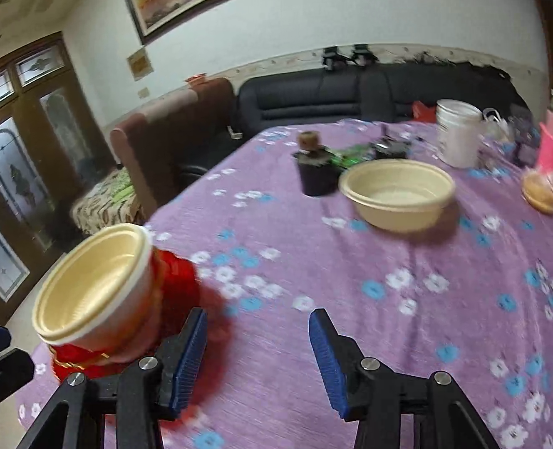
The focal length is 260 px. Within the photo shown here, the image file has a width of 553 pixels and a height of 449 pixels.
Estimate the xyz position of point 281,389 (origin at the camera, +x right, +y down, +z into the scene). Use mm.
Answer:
(6, 131, 173)

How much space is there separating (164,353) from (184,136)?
1511mm

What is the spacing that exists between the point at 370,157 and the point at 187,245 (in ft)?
1.059

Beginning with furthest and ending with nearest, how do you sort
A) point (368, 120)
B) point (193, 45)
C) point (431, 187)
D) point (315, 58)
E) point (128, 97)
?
point (128, 97)
point (193, 45)
point (315, 58)
point (368, 120)
point (431, 187)

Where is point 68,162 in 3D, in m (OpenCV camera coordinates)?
(-2.433, -0.810, 2.228)

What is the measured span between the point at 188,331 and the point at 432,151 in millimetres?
514

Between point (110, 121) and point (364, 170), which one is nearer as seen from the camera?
point (364, 170)

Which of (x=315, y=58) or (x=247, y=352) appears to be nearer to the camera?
(x=247, y=352)

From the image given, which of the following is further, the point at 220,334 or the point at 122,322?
the point at 220,334

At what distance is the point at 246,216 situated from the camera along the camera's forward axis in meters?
0.377

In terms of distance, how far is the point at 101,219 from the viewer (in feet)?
5.666

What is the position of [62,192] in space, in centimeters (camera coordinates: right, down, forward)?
(-247.0, -44.4, 219.6)

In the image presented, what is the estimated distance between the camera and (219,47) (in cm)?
155.9

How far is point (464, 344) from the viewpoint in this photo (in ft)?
0.520

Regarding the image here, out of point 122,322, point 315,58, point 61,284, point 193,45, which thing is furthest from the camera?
point 193,45

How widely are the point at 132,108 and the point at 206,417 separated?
2938 mm

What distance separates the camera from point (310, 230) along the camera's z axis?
12.68 inches

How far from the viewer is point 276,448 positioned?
0.434 feet

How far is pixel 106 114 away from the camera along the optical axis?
8.014ft

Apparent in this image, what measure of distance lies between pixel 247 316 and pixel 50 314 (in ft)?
0.676

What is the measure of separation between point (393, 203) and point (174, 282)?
0.229 meters

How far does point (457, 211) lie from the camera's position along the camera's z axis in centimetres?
27.9

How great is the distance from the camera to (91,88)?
2.236 m
